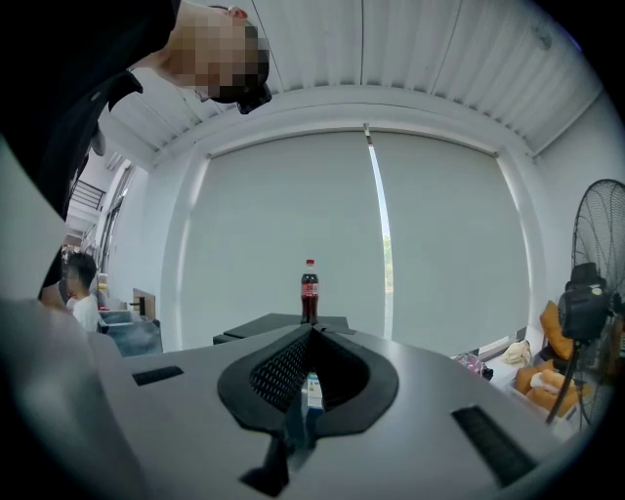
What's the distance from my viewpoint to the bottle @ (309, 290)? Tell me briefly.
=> I'd say 47.2 centimetres.
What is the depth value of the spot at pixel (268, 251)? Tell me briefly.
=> The camera is 100.7 centimetres from the spot at pixel (268, 251).
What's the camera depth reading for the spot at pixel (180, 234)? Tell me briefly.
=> It's 108.5 centimetres away.
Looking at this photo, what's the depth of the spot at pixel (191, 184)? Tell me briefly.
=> Looks like 117.0 centimetres.
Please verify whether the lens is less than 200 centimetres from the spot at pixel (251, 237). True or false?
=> True.
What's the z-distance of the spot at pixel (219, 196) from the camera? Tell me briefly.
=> That's 117.7 centimetres.
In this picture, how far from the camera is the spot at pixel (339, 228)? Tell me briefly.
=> The camera is 97.2 centimetres from the spot at pixel (339, 228).
